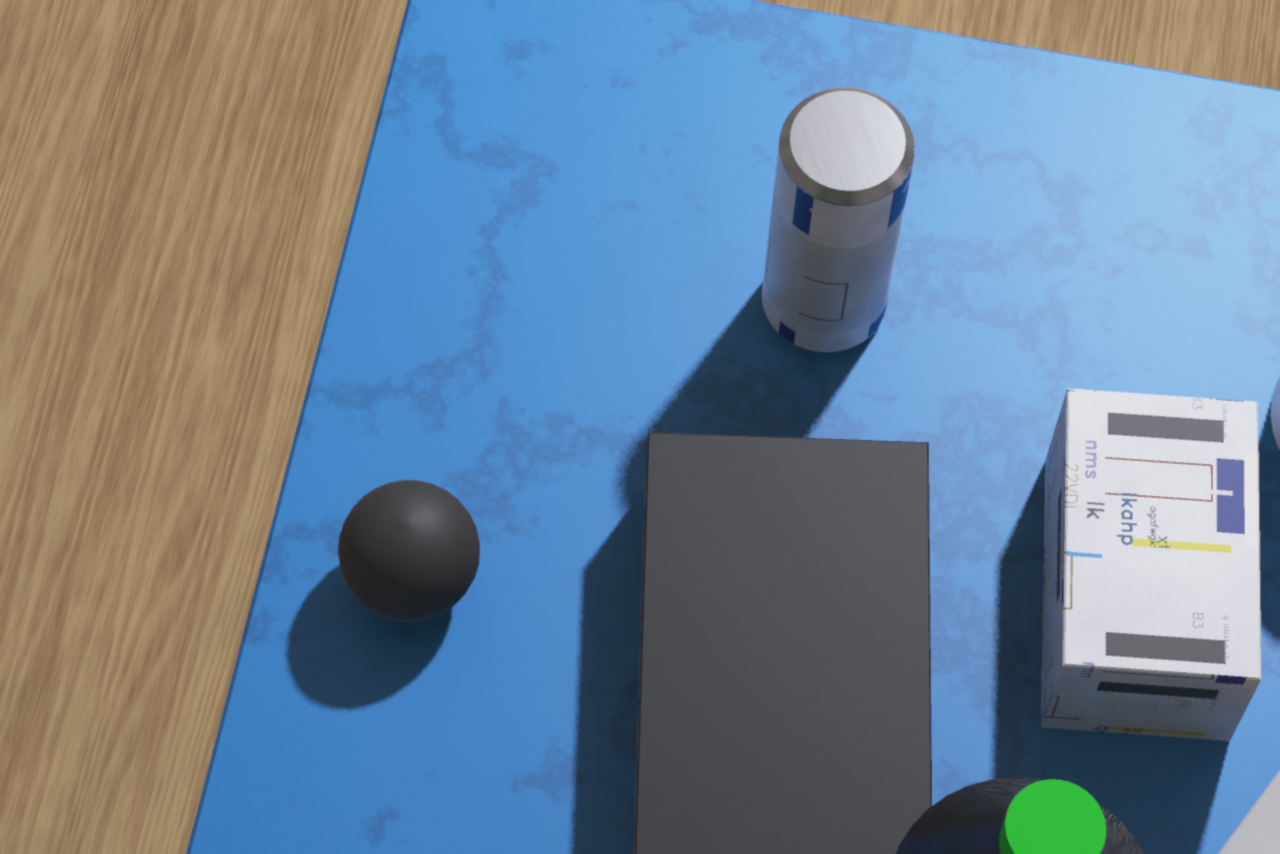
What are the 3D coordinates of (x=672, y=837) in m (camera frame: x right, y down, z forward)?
(0.012, 0.155, 1.263)

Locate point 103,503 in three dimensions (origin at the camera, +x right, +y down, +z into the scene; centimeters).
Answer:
(-36.7, 5.2, 229.6)

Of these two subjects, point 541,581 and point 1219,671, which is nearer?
point 1219,671

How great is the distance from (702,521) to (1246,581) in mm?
212

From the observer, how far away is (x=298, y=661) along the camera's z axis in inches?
53.09

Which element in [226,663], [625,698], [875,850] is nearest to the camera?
[875,850]

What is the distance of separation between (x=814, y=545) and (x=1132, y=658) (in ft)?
0.431

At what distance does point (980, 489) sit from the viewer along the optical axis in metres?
1.388

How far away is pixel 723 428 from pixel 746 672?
141 mm

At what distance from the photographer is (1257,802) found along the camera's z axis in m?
1.280

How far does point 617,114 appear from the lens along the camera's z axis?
146.3cm

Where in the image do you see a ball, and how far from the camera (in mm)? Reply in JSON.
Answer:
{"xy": [408, 550], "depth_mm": 1311}

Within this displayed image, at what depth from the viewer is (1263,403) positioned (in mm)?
1408

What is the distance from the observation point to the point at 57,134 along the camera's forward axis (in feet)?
7.948

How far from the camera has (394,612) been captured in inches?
52.16

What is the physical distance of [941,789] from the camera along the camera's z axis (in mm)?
1331

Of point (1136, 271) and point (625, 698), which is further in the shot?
point (1136, 271)

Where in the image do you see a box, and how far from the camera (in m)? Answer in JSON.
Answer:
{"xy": [1151, 565], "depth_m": 1.301}

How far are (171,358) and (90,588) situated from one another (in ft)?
0.592
